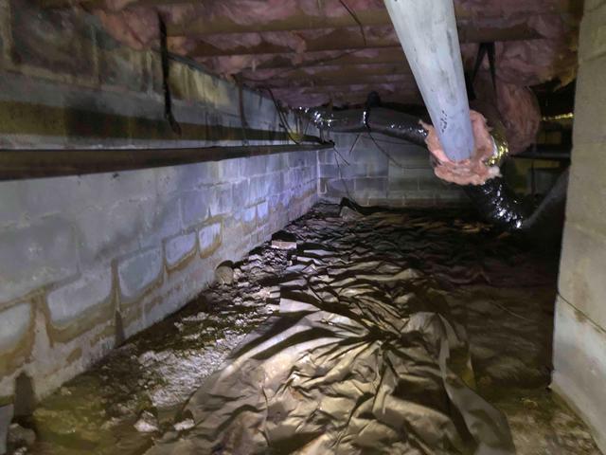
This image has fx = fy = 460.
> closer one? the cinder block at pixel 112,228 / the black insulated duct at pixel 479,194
The cinder block
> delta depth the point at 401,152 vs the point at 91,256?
2.71 meters
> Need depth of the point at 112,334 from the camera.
1.71 meters
